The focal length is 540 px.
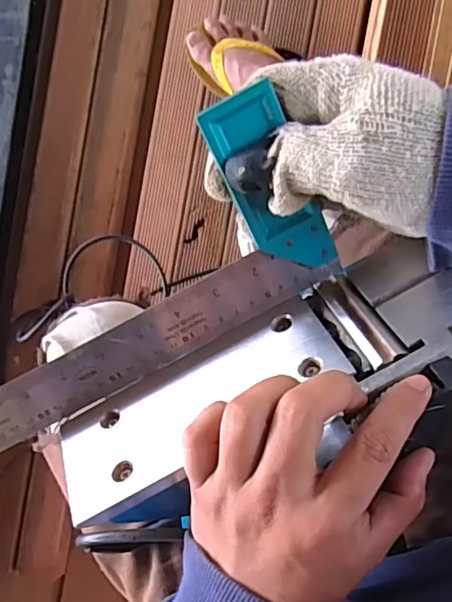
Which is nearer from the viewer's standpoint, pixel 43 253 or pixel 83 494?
pixel 83 494

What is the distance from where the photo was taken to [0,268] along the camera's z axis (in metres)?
0.92

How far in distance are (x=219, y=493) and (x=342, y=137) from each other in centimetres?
17.1

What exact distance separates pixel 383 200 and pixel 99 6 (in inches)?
33.05

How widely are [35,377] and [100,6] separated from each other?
2.627 ft

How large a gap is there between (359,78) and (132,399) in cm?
20.7

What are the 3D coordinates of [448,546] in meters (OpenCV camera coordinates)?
(0.138, 0.152, 0.309)

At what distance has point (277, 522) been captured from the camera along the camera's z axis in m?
0.22

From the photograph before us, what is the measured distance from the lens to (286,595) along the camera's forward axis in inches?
9.00

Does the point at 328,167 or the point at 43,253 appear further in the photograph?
the point at 43,253

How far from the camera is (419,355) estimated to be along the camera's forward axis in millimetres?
266

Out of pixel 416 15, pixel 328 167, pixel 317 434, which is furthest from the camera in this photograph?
pixel 416 15

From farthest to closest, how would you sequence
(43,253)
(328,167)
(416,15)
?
(43,253), (416,15), (328,167)

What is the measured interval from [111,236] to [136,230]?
0.145 feet

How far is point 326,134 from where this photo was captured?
0.27 m

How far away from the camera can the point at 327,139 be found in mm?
264

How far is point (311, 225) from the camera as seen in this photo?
0.31 metres

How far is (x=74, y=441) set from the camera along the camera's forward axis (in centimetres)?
31.1

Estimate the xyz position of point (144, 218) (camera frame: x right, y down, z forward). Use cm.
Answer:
(-12.3, -11.8, 87.8)

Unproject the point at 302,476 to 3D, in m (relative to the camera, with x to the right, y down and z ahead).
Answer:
(0.033, 0.076, 0.224)

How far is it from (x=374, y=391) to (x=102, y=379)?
0.526 ft

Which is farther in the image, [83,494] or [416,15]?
[416,15]

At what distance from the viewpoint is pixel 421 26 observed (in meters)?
0.71
